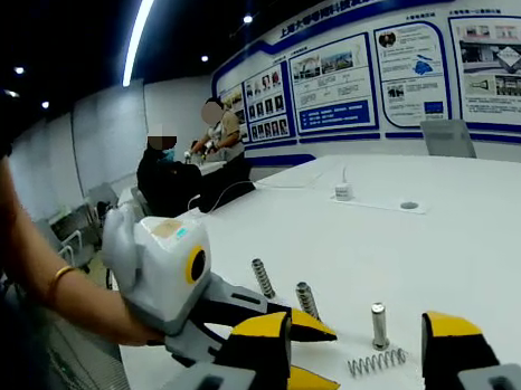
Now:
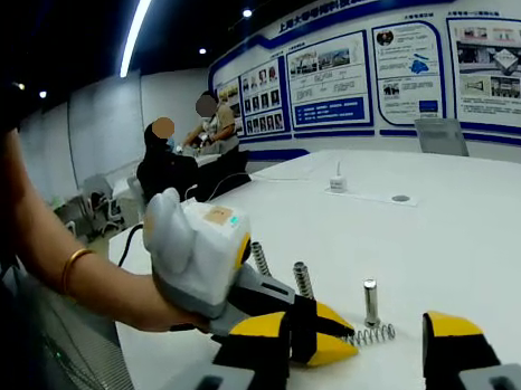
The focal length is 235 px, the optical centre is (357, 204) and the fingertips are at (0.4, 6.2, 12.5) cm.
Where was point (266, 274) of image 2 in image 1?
[268, 291]
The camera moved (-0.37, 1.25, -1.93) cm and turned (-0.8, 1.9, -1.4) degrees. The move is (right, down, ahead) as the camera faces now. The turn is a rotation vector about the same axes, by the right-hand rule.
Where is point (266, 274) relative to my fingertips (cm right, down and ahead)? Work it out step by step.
Match in image 1: (268, 291)
Lens distortion: too large to triangulate
Depth ≈ 29.6 cm
Right of the camera ≈ -12.5 cm
Down from the camera ≈ 9.6 cm
From the fingertips = (right, down, depth) - fingertips = (-12.5, 9.6, 29.6) - (0.4, 6.2, 12.5) = (-12.9, 3.4, 17.1) cm
If I closed now, would that point be between the fingertips? no
